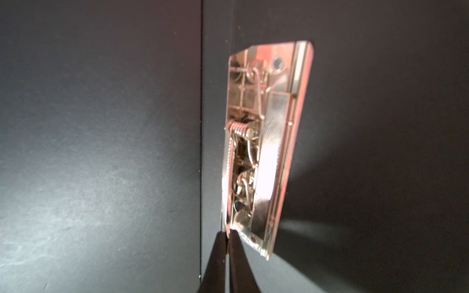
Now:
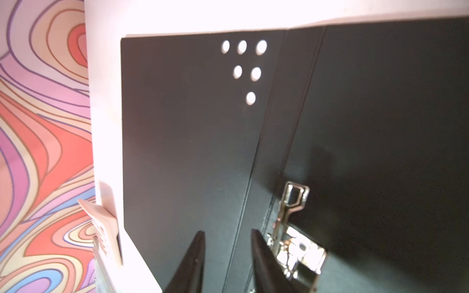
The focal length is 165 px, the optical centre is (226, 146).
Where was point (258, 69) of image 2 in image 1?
out of view
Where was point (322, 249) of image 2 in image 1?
moved
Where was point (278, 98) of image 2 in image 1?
out of view
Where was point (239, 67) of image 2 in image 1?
out of view
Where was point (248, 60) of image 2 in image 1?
out of view
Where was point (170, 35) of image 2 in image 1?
out of view
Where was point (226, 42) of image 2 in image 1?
out of view
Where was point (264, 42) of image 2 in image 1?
out of view
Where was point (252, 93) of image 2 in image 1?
out of view
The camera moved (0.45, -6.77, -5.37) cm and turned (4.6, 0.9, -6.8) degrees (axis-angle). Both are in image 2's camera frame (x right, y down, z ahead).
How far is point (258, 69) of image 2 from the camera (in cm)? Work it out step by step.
In image 1: out of view, so can't triangulate
Estimated depth ≈ 10.9 cm
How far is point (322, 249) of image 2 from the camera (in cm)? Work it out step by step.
In image 1: it moved, so can't triangulate
Estimated depth ≈ 9.1 cm
